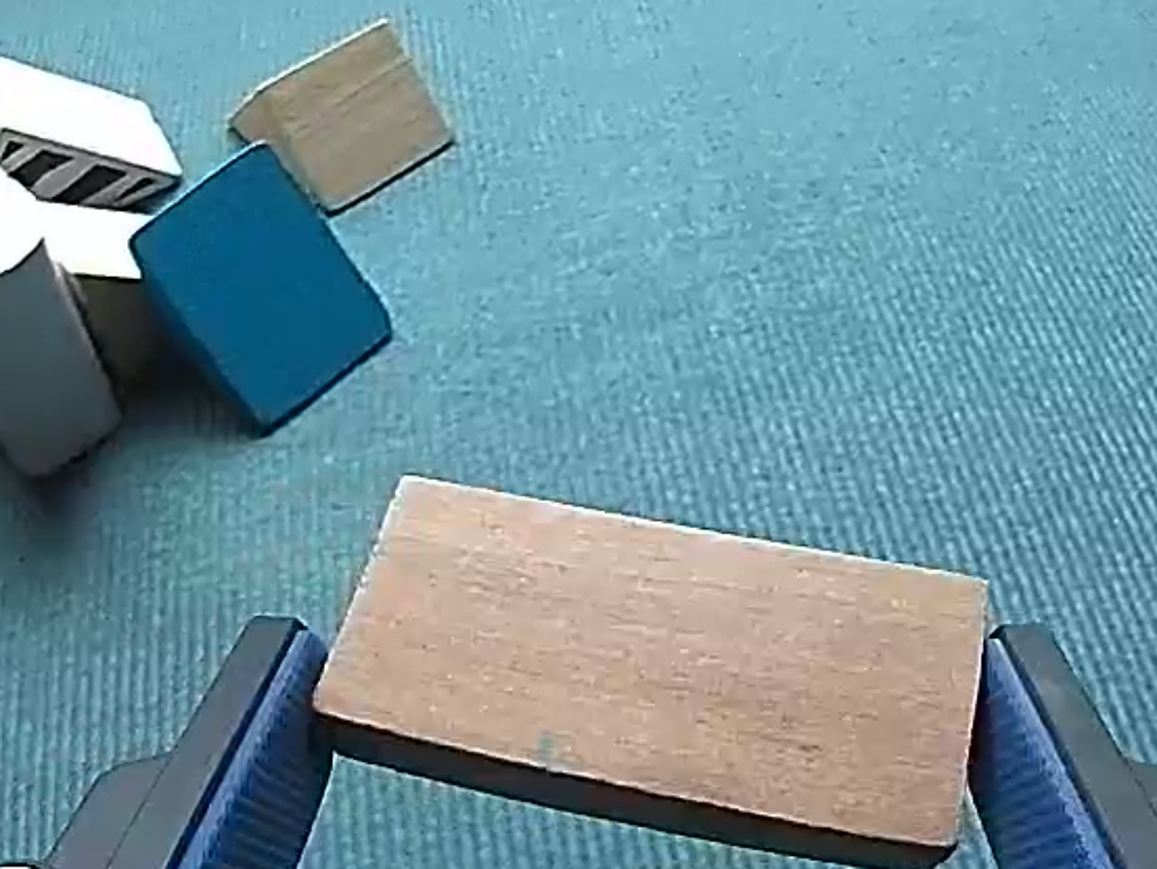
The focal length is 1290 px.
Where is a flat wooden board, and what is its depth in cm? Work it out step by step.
Pixel: (662, 669)
Endpoints: (343, 620), (971, 732)
Size in the image = √((971 - 343)² + (732 - 620)²) = 638 px
Actual size ≈ 5.8 cm
Depth = focal length × actual size / size in the image = 1290 × 5.8 / 638 = 11.7 cm
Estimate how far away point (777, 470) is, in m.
0.195
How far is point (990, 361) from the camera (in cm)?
20.8
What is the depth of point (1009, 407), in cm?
20.2
